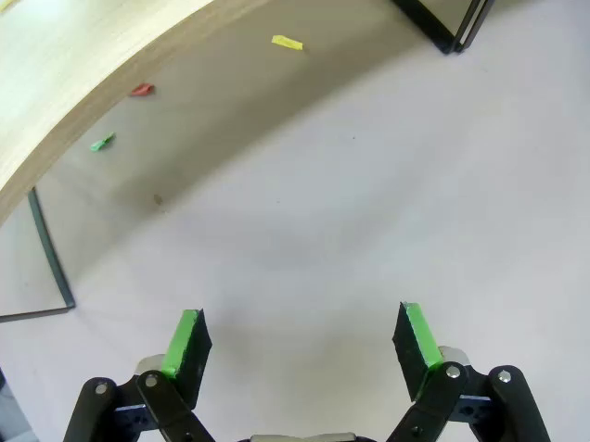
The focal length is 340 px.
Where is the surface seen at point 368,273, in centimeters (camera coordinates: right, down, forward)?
(5.2, 3.7, 23.3)

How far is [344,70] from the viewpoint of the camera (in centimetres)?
24.8

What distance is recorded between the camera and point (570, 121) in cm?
22.2

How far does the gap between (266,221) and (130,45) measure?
166 millimetres

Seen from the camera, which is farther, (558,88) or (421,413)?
(558,88)

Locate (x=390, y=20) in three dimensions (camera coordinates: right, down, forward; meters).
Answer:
(0.082, -0.174, 0.248)

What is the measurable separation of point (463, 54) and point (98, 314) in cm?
39.0

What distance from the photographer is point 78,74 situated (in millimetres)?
97

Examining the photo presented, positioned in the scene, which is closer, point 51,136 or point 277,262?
point 51,136

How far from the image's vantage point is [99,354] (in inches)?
9.90

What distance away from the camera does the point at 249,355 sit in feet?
0.777

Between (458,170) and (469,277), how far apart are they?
0.081 metres

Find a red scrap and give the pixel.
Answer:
[142, 89]

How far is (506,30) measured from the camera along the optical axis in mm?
235

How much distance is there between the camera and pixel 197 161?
255 mm

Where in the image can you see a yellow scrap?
[287, 41]

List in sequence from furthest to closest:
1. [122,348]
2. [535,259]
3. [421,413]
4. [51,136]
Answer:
[122,348] → [535,259] → [51,136] → [421,413]

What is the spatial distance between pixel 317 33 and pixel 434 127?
12.4 centimetres

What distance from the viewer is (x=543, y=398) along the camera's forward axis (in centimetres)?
20.3

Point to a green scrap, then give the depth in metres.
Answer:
(102, 142), 0.268 metres
